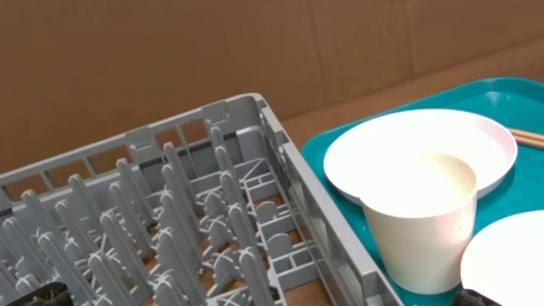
Give me the range from the camera to the cup at pixel (424, 219). (Unit: mm) -> 230 mm
I'd like to know how much farther point (129, 117) is than point (36, 11) from where the camera is. (Unit: mm) -> 81 mm
From where the camera is, is point (379, 206) the more distant one compared to point (293, 41)? Reply YES or NO. -> NO
Depth to point (377, 183), please. (Unit: mm) -> 272 mm
